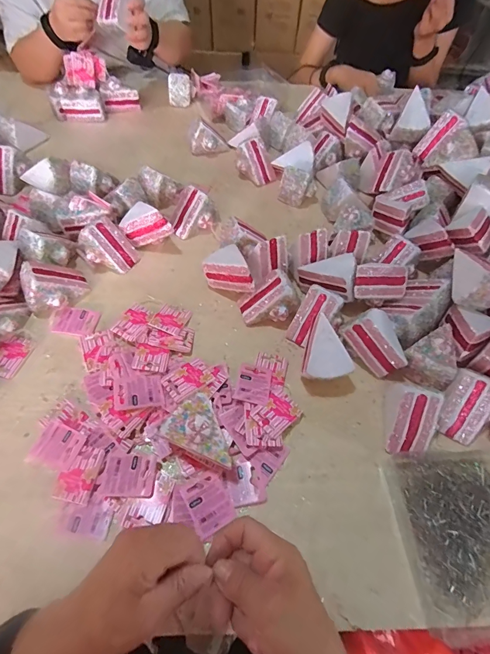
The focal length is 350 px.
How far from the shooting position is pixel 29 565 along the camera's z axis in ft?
1.229

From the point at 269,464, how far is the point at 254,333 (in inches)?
7.73

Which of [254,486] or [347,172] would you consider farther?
[347,172]

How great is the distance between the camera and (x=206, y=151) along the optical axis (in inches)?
31.91

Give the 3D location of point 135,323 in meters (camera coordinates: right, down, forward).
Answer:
(-0.167, -0.005, 0.529)

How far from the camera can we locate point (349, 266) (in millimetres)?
533

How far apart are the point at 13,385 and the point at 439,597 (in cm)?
58.4

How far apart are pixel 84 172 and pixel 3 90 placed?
531 mm

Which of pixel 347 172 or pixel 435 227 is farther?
pixel 347 172

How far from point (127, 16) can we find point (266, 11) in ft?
5.574

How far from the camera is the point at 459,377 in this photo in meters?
0.461

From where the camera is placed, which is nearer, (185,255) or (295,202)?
(185,255)

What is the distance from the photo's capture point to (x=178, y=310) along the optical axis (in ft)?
1.820

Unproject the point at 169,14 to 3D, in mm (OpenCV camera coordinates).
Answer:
(-213, -876, 972)

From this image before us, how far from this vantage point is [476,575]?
1.258ft

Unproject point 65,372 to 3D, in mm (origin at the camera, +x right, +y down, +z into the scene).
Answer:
(-254, 65, 490)

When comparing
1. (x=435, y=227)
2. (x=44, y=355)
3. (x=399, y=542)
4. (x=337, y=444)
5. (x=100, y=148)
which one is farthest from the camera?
(x=100, y=148)

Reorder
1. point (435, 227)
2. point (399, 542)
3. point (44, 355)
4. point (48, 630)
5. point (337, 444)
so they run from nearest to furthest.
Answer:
point (48, 630), point (399, 542), point (337, 444), point (44, 355), point (435, 227)

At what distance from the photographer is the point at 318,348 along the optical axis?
0.459m

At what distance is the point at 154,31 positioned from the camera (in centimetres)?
90.2

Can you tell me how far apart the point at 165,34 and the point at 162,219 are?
2.453ft

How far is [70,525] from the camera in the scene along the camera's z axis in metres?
0.394

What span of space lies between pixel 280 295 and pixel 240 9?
236.4cm
